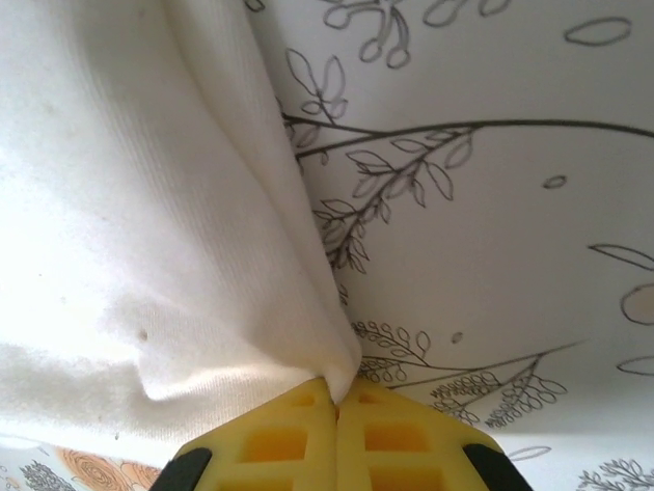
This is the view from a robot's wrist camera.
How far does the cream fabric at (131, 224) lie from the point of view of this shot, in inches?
3.3 inches.
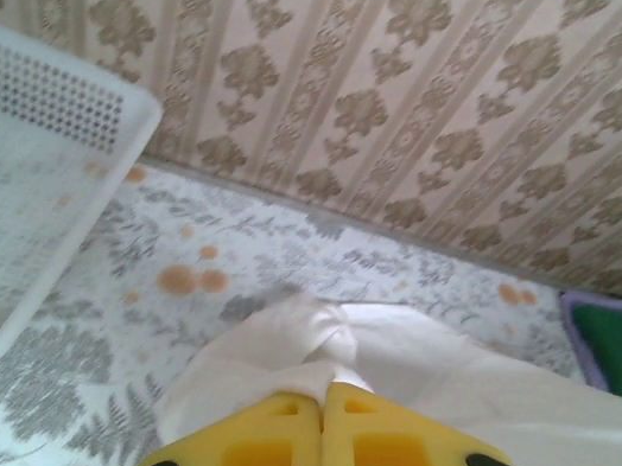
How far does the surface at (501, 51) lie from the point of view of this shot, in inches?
19.5 inches.
